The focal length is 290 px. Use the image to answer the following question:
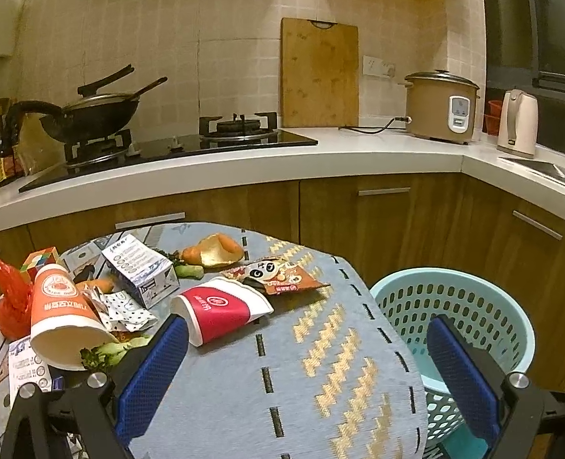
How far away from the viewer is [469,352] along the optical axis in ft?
0.24

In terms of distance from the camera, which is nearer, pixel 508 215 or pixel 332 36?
pixel 508 215

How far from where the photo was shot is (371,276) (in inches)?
28.89

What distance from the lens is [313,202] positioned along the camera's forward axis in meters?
0.60

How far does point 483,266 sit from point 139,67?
126.9cm

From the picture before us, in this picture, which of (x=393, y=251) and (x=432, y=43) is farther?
(x=432, y=43)

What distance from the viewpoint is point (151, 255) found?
34.1 centimetres

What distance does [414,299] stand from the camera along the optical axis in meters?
0.48

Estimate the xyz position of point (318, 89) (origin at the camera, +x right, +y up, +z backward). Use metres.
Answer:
(0.129, 0.541, -1.031)

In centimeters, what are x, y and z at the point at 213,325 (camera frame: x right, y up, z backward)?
(-6.2, -8.3, -24.2)

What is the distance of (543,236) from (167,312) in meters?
0.70

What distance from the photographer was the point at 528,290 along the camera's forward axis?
0.48 m

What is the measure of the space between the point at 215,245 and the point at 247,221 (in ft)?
0.68

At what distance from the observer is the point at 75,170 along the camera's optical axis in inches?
22.04

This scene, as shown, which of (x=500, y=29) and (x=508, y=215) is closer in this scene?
(x=508, y=215)

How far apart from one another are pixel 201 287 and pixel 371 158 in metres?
0.45

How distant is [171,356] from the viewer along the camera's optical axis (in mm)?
96

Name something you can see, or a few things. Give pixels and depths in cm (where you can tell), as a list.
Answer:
- light blue basket [454,310]
- red cup [221,310]: 25.0 cm
